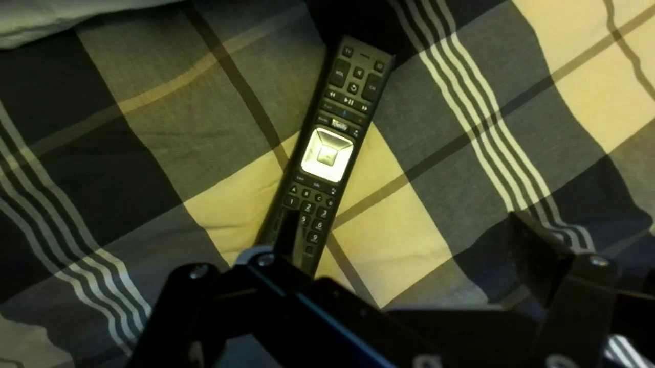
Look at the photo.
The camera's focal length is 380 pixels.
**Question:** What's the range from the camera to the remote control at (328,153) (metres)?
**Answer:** 0.278

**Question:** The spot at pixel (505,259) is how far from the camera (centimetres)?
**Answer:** 31.5

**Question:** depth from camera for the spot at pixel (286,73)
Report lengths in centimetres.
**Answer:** 28.3

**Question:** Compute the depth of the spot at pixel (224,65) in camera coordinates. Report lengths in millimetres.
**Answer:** 273

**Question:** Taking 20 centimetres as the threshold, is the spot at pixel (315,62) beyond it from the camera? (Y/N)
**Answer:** Y

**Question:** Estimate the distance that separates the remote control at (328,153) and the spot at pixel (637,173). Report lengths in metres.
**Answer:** 0.280

